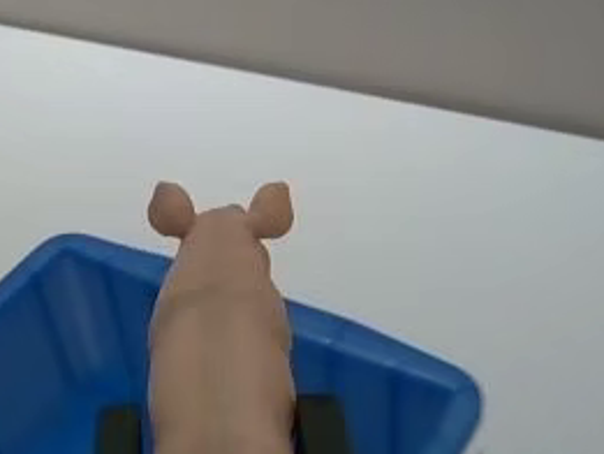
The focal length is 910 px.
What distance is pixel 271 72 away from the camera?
589mm

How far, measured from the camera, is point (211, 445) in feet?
0.521

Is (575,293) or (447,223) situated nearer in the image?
(575,293)

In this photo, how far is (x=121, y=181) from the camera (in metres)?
0.510

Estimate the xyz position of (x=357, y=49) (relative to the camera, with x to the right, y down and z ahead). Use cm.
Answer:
(3.2, -10.6, 54.9)

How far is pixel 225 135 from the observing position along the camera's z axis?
1.760 ft

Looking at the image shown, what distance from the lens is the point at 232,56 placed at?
596 millimetres

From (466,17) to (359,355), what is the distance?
10.39 inches

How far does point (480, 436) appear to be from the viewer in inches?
14.33

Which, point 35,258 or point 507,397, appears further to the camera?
point 507,397

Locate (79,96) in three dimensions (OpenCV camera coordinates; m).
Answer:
(-0.145, -0.085, 0.580)

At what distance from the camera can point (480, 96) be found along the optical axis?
532 millimetres

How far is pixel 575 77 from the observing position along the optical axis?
19.62 inches

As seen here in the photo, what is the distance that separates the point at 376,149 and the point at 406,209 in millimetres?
56

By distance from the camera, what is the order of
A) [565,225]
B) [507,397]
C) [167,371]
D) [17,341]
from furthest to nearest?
[565,225] → [507,397] → [17,341] → [167,371]

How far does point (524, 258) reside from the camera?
1.445 feet

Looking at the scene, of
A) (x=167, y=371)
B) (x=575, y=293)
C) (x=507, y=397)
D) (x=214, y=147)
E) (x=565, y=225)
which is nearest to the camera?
(x=167, y=371)

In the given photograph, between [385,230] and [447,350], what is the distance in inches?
3.25

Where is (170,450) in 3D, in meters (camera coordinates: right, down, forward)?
(-0.023, 0.039, 0.159)

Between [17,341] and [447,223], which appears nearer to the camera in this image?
[17,341]

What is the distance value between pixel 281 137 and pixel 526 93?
13.7 centimetres

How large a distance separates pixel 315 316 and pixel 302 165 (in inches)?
7.93

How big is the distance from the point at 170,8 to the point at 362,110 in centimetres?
15.2
